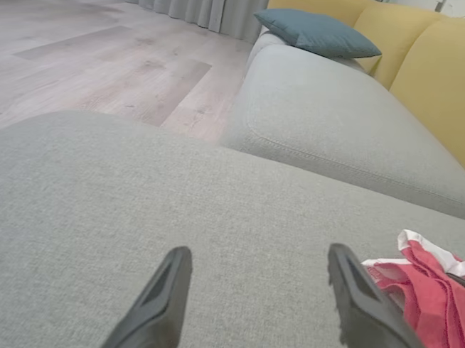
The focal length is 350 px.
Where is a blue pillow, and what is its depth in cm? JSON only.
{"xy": [318, 34], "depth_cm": 153.2}
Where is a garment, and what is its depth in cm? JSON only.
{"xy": [456, 339], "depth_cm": 22.3}
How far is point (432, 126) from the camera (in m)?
1.088
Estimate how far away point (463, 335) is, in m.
0.224
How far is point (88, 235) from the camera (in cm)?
24.8
